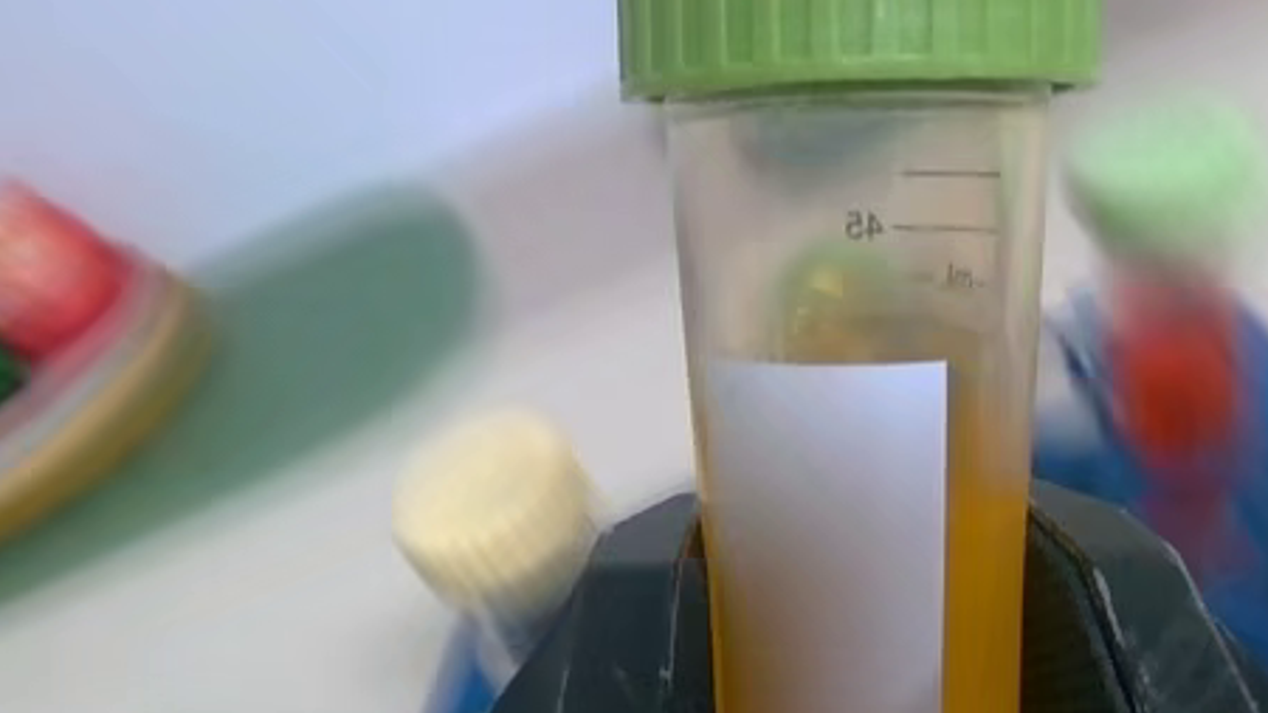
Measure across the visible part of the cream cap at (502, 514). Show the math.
Real size ≈ 3.3 cm
Opposite edges: (423, 574), (576, 459)
Size in pixels = √((576 - 423)² + (574 - 459)²) = 191 px
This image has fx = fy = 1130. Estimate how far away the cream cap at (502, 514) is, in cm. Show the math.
Distance = focal length × real size / size in pixels = 1130 × 3.3 / 191 = 19.5 cm
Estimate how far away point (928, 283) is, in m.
0.073
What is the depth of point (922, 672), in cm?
7.9
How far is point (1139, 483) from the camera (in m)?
0.247
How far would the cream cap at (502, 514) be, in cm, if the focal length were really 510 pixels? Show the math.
Distance = focal length × real size / size in pixels = 510 × 3.3 / 191 = 8.8 cm
